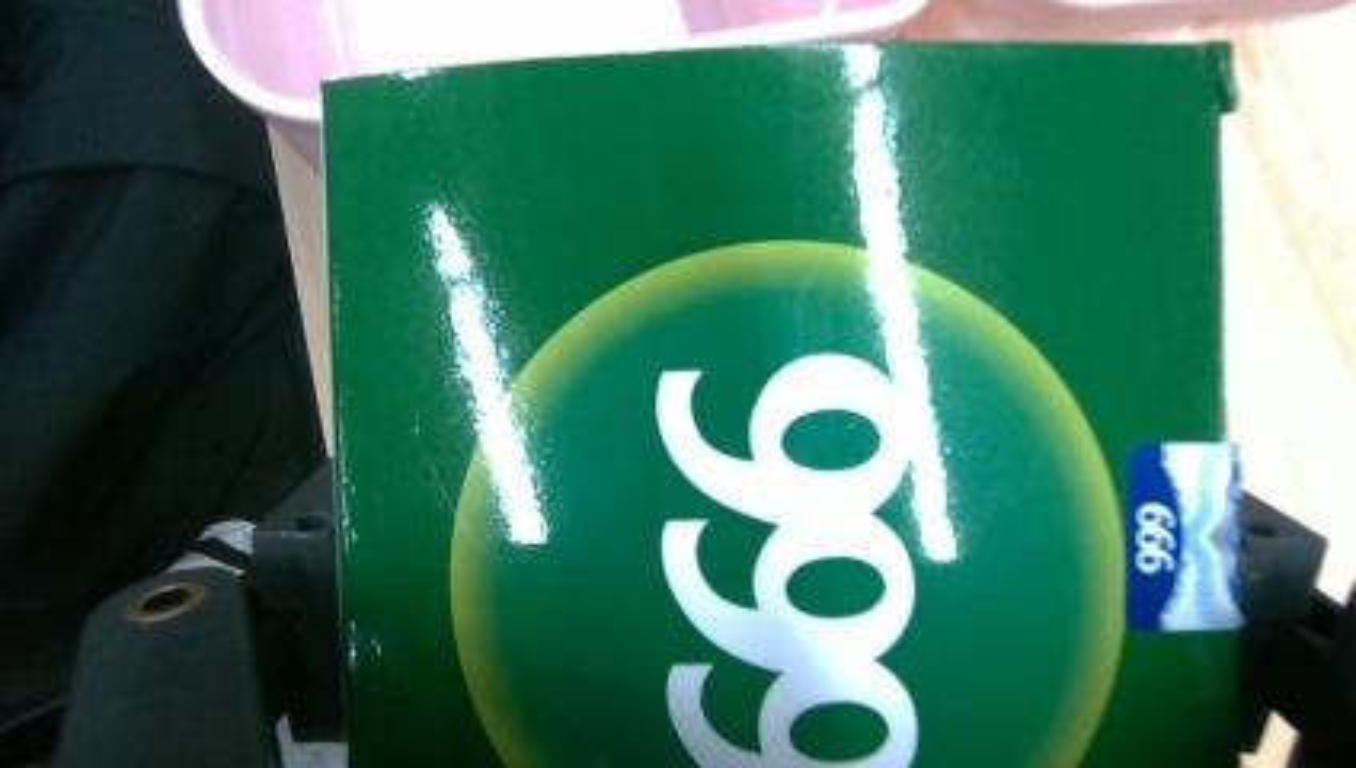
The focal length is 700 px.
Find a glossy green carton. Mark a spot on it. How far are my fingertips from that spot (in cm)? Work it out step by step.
Where the fingertips would meet: at (731, 424), depth ~ 11.2 cm
Glossy green carton: at (788, 475), depth ~ 6.3 cm
Ahead = object depth - fingertip depth = 6.3 - 11.2 = -4.9 cm
Right of the fingertips ~ 0.1 cm
Down from the fingertips ~ 0.2 cm
Distance = sqrt(ahead**2 + right**2 + down**2) = sqrt((-4.9)**2 + 0.1**2 + 0.2**2) = 4.9 cm
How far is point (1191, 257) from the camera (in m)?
0.063
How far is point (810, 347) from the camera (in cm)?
6.2
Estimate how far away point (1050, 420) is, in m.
0.063
